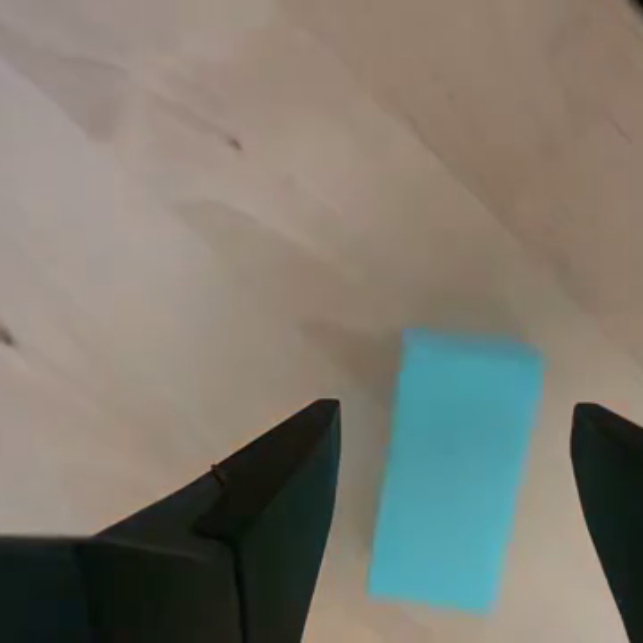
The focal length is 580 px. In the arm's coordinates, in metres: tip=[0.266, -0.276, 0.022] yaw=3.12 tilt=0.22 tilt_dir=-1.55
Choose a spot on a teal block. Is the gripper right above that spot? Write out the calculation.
Teal block: at (452, 468)
Spot straight below the gripper: (453, 407)
Gap right in the picture ≈ -0.001 m
Gap up in the picture ≈ -0.014 m
Picture right, in the arm's axes = (cos(yaw), sin(yaw)) = (cos(3.12), sin(3.12)) = (-1.000, 0.022)
Picture up, in the arm's axes = (-sin(yaw), cos(yaw)) = (-0.022, -1.000)
Move = gap right × picture right + gap up × picture up = -0.001 × (-1.000, 0.022) + (-0.014) × (-0.022, -1.000) = (0.001, 0.014) m
Goal = tip + move = (0.266, -0.276) + (0.001, 0.014) = (0.267, -0.262) m
Length of the move = √(0.001² + 0.014²) = 0.014 m
Lined up (within 0.02 m)? 0.014 < 0.02, so yes
